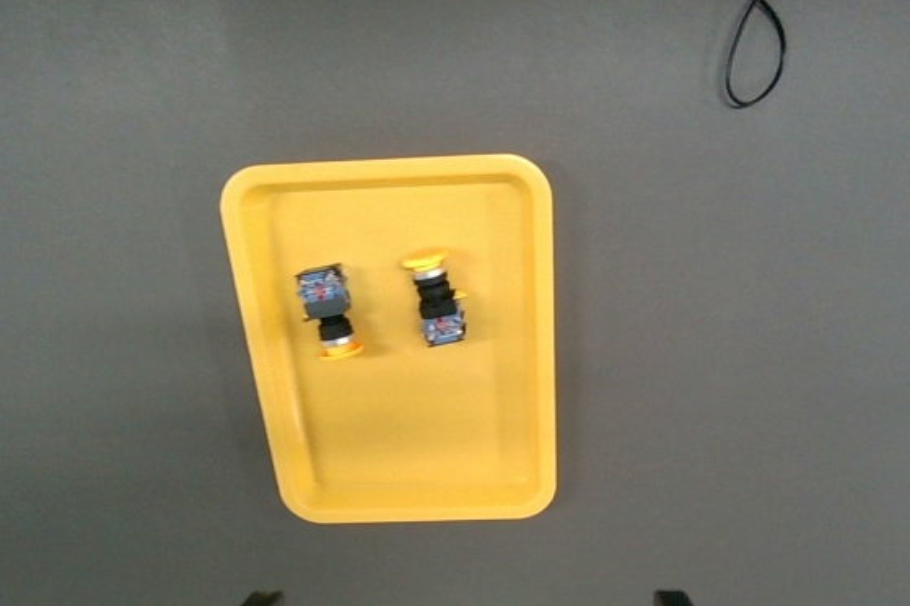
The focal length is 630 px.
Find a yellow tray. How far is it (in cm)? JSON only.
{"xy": [399, 430], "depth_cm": 61.1}
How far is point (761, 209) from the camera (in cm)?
52.5
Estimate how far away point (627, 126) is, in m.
0.503
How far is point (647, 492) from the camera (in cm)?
63.4
